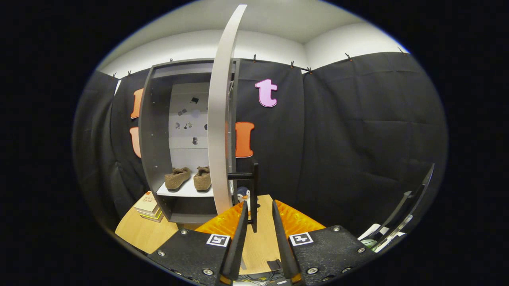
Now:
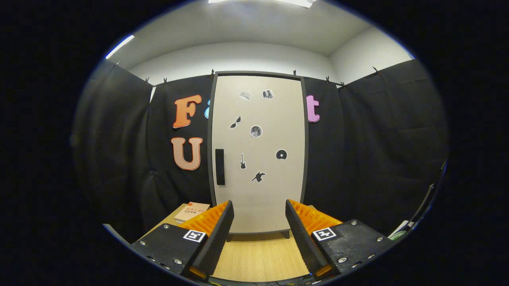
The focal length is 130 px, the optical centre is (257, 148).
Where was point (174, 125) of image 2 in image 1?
[132, 116]
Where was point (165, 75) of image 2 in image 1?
[131, 68]
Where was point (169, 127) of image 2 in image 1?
[129, 118]
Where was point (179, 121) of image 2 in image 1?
[136, 111]
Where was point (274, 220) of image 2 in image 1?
hidden
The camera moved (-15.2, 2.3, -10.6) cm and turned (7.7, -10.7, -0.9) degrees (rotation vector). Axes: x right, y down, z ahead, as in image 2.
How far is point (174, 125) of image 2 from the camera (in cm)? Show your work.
In image 1: (132, 116)
Lens distortion: too large to triangulate
Depth by eye ~ 90.7 cm
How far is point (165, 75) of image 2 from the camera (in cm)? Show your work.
In image 1: (131, 68)
Lens distortion: too large to triangulate
Depth by eye ~ 91.4 cm
